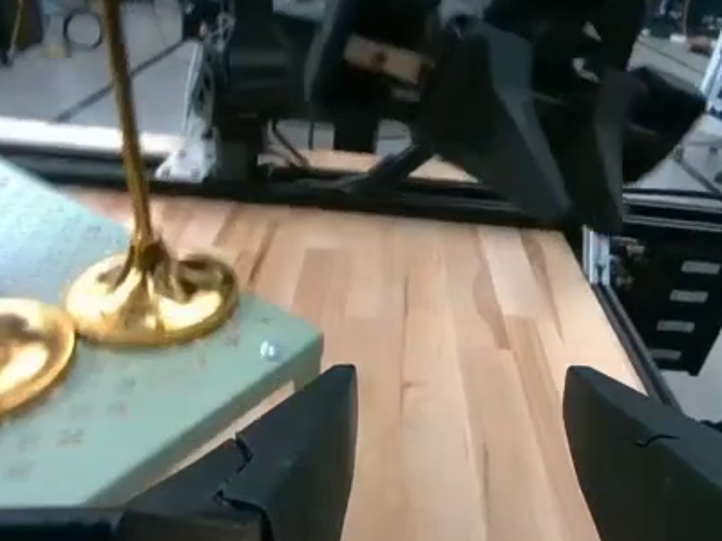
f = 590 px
- range delta pixel column 346, row 49 minus pixel column 630, row 446: 146 mm
- additional distance pixel column 259, row 212 beyond pixel column 382, row 85: 396 mm
- range to pixel column 721, row 84: 3165 mm
- depth at pixel column 679, row 214: 651 mm
- distance from pixel column 346, row 49 to pixel column 630, row 446: 186 mm
